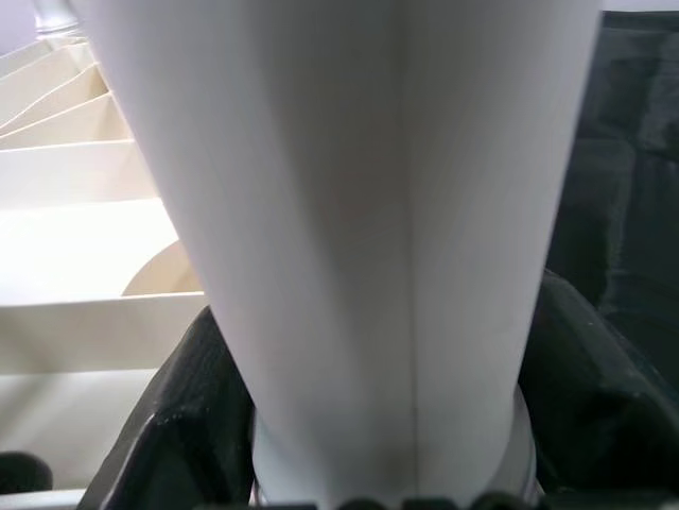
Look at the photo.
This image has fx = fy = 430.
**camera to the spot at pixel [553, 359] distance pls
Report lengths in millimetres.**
61 mm

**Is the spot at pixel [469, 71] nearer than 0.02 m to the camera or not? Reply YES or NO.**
NO

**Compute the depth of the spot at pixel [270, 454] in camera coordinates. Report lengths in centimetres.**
6.2 cm

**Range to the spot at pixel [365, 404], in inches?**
2.1 in

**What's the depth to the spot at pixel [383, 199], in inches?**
1.8 in

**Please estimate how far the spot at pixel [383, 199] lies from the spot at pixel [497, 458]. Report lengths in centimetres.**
4.2 cm

